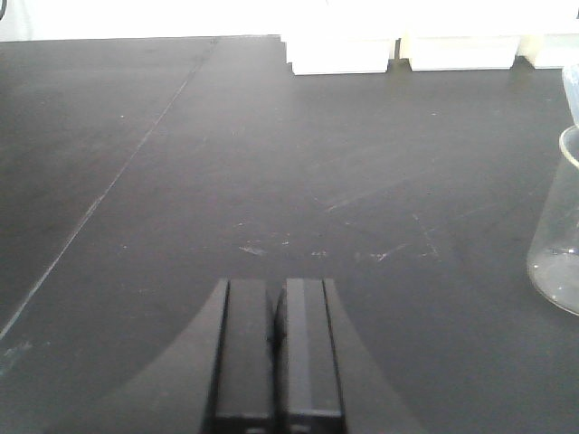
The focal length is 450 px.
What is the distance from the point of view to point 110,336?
259 millimetres

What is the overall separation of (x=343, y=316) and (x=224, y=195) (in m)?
0.290

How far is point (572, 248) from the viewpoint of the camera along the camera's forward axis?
9.78 inches

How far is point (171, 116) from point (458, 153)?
31.4 cm

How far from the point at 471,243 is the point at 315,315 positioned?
0.251 metres

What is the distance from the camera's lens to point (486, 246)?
1.014 ft

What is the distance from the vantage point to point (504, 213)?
33.9 centimetres

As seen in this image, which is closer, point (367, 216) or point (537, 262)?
point (537, 262)

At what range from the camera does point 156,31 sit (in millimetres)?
824

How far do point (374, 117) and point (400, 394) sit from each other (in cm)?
32.4

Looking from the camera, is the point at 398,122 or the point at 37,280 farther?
the point at 398,122

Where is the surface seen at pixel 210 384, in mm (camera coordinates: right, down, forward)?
(-11, 30, 71)

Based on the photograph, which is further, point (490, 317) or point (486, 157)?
point (486, 157)

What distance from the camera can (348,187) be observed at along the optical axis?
0.378m

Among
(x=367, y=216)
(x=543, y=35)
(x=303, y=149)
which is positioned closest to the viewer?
(x=367, y=216)

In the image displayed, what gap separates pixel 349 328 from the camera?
0.092 m

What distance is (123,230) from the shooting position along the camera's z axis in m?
0.344

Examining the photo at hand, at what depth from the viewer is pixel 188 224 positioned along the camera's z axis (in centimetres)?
34.6

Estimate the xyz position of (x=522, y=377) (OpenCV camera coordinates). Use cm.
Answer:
(12.2, 9.1, 22.6)

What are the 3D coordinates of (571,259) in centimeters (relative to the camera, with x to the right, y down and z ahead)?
(16.3, 3.5, 25.1)

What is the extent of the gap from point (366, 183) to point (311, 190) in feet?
0.157

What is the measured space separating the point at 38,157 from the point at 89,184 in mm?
91

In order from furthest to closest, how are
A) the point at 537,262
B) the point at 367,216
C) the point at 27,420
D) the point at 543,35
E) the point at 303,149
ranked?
the point at 543,35
the point at 303,149
the point at 367,216
the point at 537,262
the point at 27,420
